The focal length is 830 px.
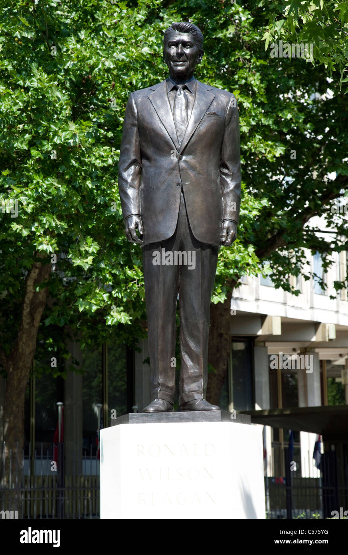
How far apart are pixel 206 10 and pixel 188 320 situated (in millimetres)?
10725

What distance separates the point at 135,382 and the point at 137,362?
26.8 inches

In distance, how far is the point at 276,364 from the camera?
31.3 metres

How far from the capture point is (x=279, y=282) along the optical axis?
18797mm

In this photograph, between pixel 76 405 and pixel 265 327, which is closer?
pixel 76 405

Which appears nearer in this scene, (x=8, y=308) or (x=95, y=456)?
(x=8, y=308)

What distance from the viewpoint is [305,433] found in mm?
32781

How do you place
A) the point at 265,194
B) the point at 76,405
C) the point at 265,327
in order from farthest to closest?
the point at 265,327 > the point at 76,405 > the point at 265,194

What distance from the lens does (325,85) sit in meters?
17.8

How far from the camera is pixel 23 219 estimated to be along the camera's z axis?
12664mm

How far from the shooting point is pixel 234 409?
29328 millimetres

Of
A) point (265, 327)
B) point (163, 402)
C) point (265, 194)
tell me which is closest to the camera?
point (163, 402)

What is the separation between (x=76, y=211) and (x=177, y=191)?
7.44 metres

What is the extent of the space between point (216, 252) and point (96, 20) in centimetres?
858

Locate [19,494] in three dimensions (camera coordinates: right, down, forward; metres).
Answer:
(-2.69, 3.80, 14.41)

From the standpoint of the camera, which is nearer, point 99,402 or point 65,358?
point 65,358

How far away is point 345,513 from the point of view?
16.0 m

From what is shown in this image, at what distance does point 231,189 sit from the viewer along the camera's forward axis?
6.57 m

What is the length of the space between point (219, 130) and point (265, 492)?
13.8 m

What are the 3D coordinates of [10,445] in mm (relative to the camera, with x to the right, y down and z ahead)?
(-3008, 3097, 15227)

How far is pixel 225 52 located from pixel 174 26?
936cm

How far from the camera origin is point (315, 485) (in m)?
17.6

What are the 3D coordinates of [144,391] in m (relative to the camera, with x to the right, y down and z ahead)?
(-0.93, 3.61, 26.20)
